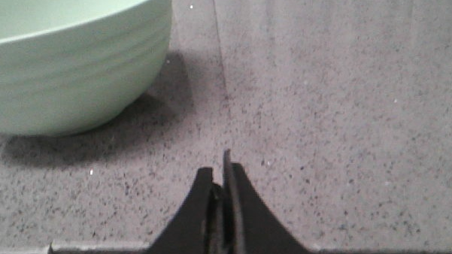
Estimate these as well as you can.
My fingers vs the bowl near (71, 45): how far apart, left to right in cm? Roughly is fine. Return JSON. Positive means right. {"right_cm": -8}
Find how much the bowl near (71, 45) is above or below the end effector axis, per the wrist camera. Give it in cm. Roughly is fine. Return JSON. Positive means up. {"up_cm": 2}
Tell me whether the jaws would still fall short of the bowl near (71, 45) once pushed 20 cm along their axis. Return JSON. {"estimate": false}
